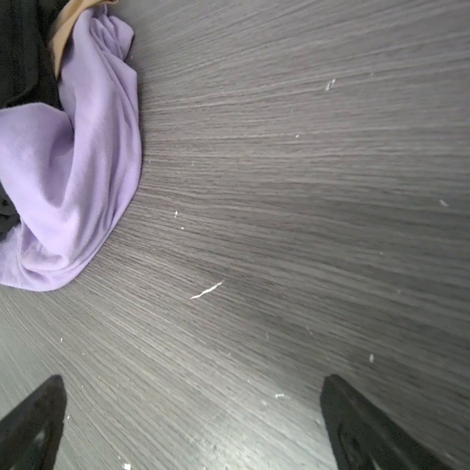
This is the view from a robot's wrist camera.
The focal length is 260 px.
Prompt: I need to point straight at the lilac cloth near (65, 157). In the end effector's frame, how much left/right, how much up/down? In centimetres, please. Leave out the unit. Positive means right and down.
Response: [-10.6, -4.5]

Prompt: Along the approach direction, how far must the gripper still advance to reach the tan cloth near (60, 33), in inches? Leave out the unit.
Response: 9.0

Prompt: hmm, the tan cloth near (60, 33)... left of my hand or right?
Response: left

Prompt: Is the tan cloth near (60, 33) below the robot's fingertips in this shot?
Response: no

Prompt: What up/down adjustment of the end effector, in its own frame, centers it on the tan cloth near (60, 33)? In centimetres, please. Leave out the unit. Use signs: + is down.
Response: -13.4

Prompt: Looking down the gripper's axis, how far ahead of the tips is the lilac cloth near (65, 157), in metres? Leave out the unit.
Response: 0.159

